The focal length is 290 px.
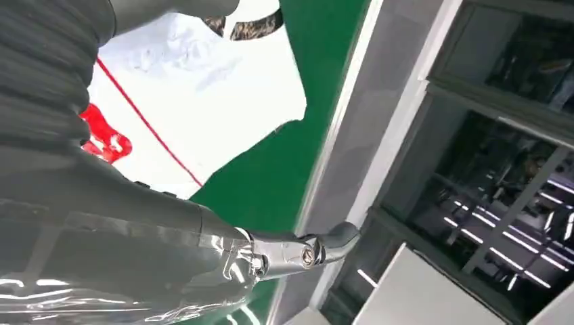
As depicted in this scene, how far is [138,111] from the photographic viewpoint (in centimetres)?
31.6

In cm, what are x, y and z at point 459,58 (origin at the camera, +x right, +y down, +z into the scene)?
(139.7, -86.1, 235.5)

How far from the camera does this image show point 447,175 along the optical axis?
2.685m

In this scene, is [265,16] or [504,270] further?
[504,270]

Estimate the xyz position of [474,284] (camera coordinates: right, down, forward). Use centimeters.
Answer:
(157.5, 101.0, 244.9)

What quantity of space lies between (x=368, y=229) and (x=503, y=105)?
1733mm

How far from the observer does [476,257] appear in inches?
98.38

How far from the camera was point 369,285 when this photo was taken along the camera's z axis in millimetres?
3306

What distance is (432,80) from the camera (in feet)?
8.038

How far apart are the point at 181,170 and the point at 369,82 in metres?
1.829

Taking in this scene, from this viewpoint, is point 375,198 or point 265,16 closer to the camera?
point 265,16

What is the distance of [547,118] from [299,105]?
2239mm

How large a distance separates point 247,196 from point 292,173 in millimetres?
127

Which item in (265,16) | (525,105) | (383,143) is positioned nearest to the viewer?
(265,16)

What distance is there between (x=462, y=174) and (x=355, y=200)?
3.231ft

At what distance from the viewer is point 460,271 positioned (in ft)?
8.292

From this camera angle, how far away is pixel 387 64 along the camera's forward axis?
79.82 inches

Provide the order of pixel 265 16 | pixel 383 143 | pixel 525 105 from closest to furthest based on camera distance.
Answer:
pixel 265 16 < pixel 525 105 < pixel 383 143

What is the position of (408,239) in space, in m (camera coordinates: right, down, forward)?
(1.164, 0.721, 2.813)

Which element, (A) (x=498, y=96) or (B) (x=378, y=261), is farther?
(B) (x=378, y=261)

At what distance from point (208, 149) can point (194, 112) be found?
6.8cm

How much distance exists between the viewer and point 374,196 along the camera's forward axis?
299.4 centimetres

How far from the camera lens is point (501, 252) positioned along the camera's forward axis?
2.436 meters
